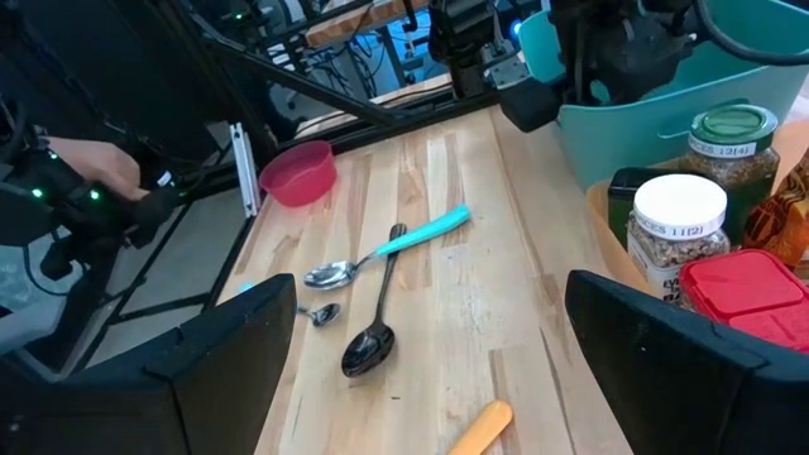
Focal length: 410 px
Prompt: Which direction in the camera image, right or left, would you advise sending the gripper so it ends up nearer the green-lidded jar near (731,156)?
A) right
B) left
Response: A) right

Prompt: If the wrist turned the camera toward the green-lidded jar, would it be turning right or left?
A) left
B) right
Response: B) right

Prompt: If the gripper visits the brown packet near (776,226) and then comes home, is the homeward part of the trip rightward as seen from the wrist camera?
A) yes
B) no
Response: B) no

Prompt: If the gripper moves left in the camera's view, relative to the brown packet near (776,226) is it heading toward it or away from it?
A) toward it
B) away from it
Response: B) away from it

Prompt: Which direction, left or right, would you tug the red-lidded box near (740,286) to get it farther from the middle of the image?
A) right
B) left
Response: A) right

